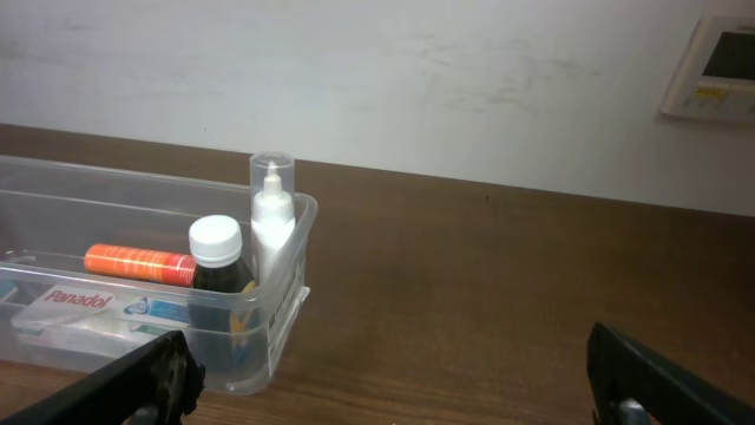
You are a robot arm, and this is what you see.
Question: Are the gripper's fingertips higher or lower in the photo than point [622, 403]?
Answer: Higher.

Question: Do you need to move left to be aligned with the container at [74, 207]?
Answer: Yes.

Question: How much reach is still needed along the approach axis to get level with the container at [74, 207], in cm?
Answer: Roughly 24 cm.

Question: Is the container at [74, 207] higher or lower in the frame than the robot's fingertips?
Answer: Higher.

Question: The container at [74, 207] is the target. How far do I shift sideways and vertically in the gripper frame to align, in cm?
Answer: 27 cm left; 7 cm down.

